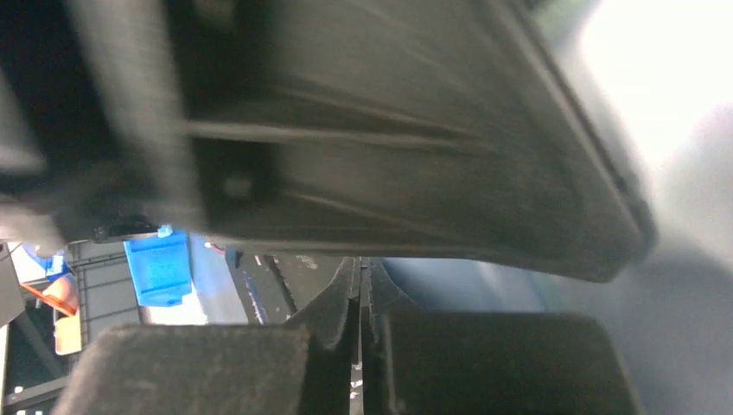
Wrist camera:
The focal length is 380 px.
- Is pixel (391, 193) farther from the camera than pixel (263, 307), or is it the other way around?
- pixel (263, 307)
- Of pixel (562, 67) and pixel (588, 199), which is a longer way from the camera?
- pixel (562, 67)
- depth of pixel (383, 148)
Use mm. Roughly is fine.
- 63mm
- Distance from pixel (105, 204) to pixel (424, 362) (mm)? Roughly is fine.
- 55mm
- When you look at this photo, can you tell me which of the two, pixel (105, 204) or pixel (424, 362), is positioned farther away from the camera that took it?
- pixel (105, 204)
